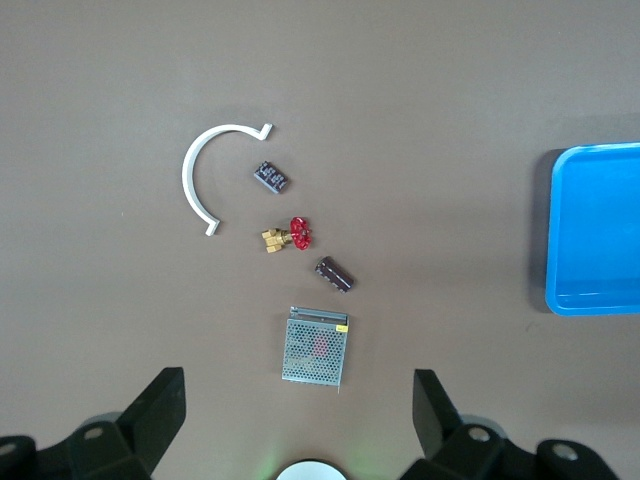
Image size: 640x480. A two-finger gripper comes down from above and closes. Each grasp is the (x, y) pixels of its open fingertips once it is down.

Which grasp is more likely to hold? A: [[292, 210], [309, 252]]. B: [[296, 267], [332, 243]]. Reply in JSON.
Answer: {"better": "A", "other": "misses"}

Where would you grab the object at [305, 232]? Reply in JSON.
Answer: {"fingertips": [[288, 237], [314, 226]]}

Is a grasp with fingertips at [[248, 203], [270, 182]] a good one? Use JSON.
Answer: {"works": false, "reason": "finger_hits_object"}

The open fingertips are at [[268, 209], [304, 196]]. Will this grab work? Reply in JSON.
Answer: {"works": false, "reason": "misses"}

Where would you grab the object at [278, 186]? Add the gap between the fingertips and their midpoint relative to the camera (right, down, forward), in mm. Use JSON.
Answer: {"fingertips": [[262, 189], [282, 165]], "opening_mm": 49, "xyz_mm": [-80, -106, 612]}

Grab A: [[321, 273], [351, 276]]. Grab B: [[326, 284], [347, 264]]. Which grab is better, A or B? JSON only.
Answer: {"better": "B", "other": "too_narrow"}

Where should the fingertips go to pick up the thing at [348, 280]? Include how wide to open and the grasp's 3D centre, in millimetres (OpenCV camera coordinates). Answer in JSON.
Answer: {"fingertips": [[326, 283], [343, 263]], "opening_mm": 45, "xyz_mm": [19, 48, 639]}

